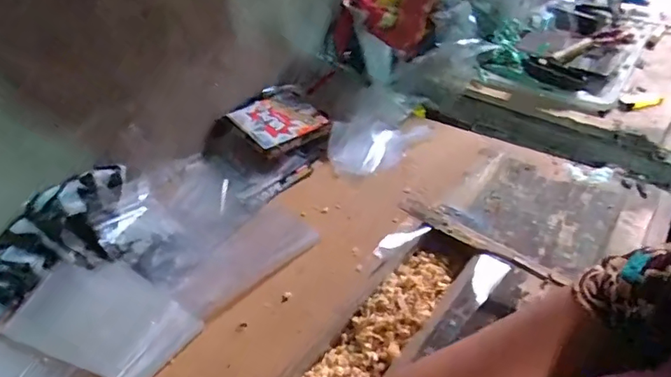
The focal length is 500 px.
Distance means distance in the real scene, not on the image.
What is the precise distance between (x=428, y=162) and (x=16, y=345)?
627mm

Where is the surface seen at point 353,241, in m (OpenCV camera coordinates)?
(0.027, 0.078, 0.729)

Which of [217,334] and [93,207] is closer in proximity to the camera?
[217,334]

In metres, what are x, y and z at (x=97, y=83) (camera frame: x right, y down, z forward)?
(-0.325, -0.144, 0.703)

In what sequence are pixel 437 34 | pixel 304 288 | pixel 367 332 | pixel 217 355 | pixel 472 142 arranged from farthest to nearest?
pixel 437 34 → pixel 472 142 → pixel 304 288 → pixel 217 355 → pixel 367 332

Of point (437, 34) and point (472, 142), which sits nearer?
point (472, 142)

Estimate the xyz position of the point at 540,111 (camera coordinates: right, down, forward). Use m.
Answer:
(0.371, -0.139, 0.880)

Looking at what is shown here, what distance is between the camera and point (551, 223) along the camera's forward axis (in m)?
0.647

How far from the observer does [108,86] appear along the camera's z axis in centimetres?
71.7

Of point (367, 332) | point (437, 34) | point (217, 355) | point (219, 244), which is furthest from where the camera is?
point (437, 34)

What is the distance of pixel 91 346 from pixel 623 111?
0.891 meters

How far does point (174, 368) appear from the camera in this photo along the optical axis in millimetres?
600

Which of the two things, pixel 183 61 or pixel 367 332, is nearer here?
pixel 367 332

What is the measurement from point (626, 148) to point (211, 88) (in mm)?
709

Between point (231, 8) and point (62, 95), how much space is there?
0.318 meters

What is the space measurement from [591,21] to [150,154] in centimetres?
94.6

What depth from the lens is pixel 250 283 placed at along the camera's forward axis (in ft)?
2.270

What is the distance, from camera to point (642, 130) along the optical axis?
31.72 inches

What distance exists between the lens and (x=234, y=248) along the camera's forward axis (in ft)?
2.423

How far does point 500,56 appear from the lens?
3.182 ft

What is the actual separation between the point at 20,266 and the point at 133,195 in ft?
0.563

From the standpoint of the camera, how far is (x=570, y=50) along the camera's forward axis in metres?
0.991

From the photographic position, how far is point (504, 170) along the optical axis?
742 mm
